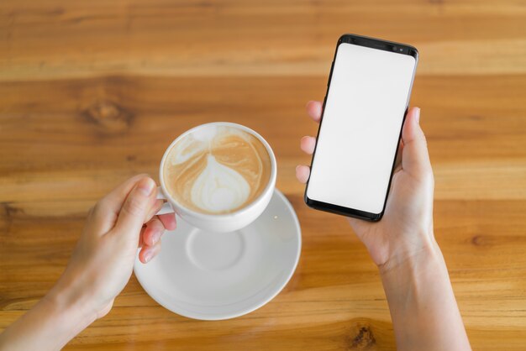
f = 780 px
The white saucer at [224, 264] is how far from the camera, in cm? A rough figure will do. around 68 cm
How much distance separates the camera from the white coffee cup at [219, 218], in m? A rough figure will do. around 0.60 m
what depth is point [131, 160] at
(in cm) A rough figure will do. around 74 cm
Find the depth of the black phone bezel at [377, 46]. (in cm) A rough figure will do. around 67 cm
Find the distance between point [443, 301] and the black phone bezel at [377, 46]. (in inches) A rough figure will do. around 9 in
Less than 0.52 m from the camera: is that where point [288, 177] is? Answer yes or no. no
